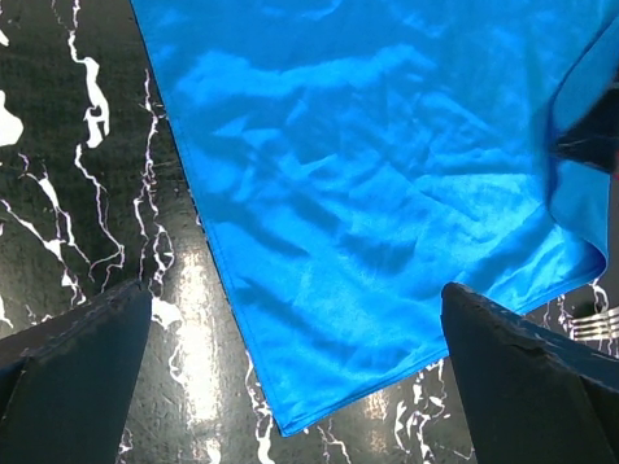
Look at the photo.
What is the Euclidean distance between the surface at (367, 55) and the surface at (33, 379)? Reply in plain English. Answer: 33.9 cm or so.
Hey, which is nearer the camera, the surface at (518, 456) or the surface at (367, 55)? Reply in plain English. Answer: I'd say the surface at (518, 456).
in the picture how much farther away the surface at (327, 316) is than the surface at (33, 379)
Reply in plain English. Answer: Approximately 26.9 cm.
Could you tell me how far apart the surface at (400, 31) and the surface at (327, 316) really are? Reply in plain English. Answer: Around 22.2 cm.
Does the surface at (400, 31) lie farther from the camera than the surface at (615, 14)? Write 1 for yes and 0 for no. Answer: 0
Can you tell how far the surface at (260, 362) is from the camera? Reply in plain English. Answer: Looks like 32.9 cm.
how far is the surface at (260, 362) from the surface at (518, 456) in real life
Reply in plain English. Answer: They're about 24.4 cm apart.
